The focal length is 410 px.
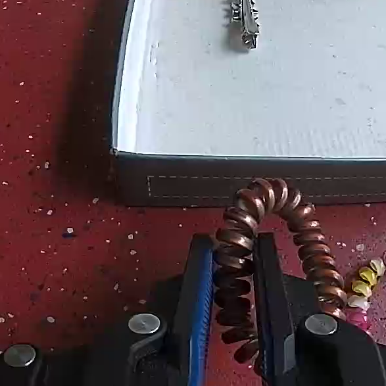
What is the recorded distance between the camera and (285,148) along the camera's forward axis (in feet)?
0.613

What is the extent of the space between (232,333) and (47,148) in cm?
12.3

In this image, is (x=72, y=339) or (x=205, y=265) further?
(x=72, y=339)

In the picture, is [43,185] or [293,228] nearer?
[293,228]

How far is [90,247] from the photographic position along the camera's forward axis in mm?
162

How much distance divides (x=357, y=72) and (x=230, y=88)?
0.261 feet

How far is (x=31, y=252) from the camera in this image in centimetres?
16.0

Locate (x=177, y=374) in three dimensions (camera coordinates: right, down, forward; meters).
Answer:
(-0.004, 0.034, 0.071)

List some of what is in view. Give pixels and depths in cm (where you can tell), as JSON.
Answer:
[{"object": "small silver metal hair clip", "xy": [244, 20], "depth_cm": 22.9}, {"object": "copper-brown spiral coil hair tie", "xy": [272, 217]}]

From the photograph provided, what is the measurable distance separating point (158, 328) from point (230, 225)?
0.051 m

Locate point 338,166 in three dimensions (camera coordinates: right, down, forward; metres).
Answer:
(0.054, -0.009, 0.145)

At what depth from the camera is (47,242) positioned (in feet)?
0.532

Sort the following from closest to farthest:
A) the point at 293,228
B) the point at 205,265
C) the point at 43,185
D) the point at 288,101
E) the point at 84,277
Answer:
the point at 205,265 → the point at 293,228 → the point at 84,277 → the point at 43,185 → the point at 288,101

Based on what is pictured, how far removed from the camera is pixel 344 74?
0.216m

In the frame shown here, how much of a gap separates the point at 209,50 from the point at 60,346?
0.564 ft

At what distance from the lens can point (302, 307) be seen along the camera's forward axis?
0.088m

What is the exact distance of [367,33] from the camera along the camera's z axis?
0.786ft

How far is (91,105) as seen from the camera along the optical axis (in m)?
0.202
